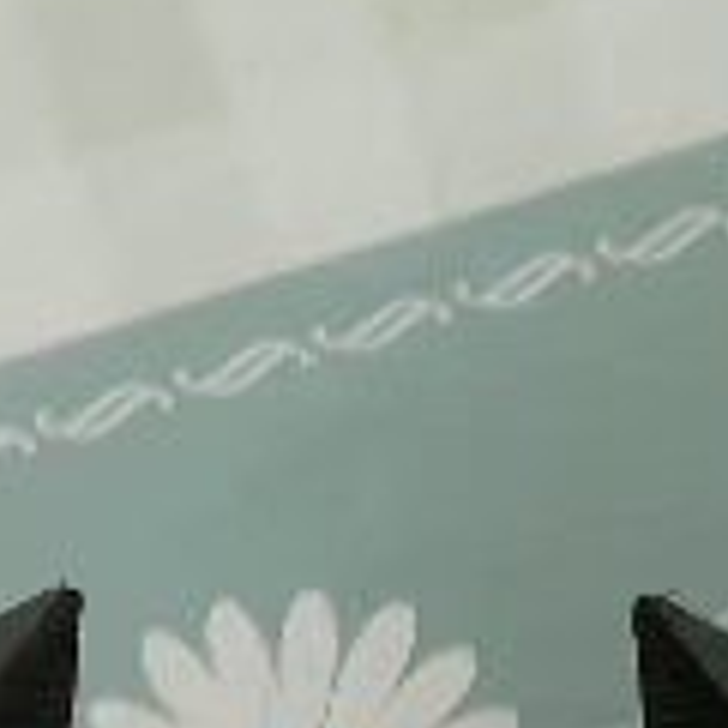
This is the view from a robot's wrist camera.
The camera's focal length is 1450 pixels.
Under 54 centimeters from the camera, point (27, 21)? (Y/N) Y
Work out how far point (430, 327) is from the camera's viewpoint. 34.0 centimeters
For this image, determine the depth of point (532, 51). 32.7 centimeters
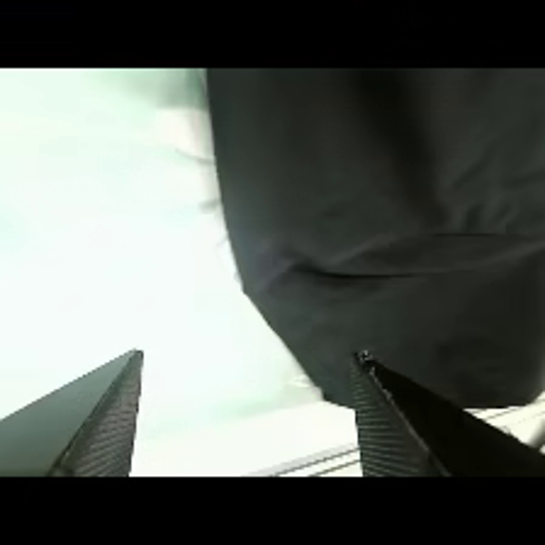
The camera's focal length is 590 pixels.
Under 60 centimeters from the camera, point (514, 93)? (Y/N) Y
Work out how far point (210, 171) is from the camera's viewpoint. 19.4 centimeters
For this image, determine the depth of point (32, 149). 16.1 centimeters
